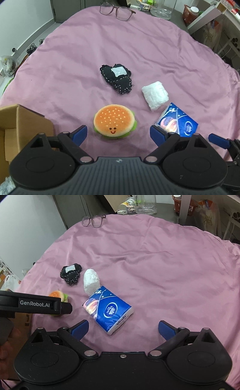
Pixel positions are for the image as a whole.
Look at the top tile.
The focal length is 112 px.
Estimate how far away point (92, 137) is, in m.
0.171
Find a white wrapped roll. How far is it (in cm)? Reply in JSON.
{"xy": [155, 95], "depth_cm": 18.1}
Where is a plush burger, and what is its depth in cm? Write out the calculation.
Location: (114, 120)
Endpoints: (114, 104), (114, 138)
Size in pixels = 138 − 104 = 34 px
Physical size ≈ 4.9 cm
Distance from the camera = focal length × physical size ÷ size in pixels = 112 × 4.9 ÷ 34 = 16.1 cm
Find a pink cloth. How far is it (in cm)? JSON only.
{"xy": [89, 59], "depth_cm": 22.8}
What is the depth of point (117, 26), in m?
0.279
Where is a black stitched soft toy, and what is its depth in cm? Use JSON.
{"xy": [117, 79], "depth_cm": 19.6}
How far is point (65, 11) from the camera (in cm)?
86.9
